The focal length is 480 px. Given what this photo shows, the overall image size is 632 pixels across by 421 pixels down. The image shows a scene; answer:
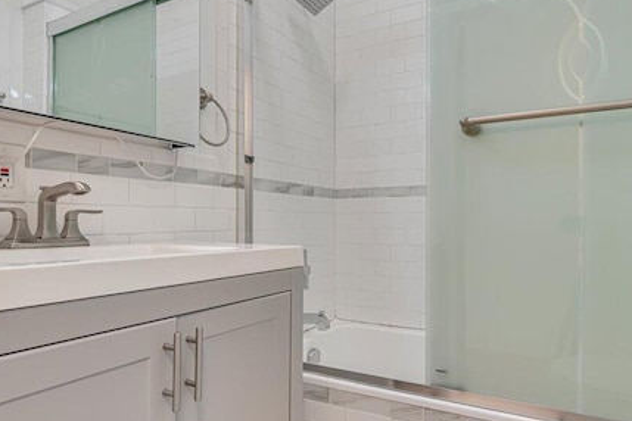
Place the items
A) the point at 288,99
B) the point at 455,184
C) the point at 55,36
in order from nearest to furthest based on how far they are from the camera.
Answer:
1. the point at 55,36
2. the point at 455,184
3. the point at 288,99

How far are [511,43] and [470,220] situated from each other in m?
0.54

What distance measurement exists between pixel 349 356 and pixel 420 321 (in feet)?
1.31

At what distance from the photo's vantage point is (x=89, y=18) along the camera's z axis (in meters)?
1.34

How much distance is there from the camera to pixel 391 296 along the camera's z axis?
8.28ft

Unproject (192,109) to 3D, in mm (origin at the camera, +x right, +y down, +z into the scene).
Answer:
(-426, -350, 1684)

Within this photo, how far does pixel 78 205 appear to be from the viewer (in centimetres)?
132

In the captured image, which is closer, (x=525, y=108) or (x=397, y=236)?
(x=525, y=108)

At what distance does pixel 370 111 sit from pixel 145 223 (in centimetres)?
150

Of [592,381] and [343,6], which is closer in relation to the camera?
[592,381]

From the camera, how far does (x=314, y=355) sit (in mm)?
2105

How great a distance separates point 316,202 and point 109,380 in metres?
1.80

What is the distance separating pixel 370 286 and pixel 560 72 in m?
1.54

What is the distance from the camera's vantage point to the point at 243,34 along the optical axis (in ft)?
6.53

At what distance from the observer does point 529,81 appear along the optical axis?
1378 millimetres

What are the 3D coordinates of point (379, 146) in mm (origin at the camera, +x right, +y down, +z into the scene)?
(347, -348, 2585)

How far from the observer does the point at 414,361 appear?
1.92m

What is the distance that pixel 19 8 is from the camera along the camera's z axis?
1.18 metres

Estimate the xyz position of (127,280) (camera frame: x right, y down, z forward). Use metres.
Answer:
(-0.31, 0.12, 0.82)

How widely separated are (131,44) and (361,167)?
1437 mm

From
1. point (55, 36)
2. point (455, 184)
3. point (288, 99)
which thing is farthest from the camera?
point (288, 99)

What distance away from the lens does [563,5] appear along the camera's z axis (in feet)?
4.38

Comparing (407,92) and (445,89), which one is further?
(407,92)
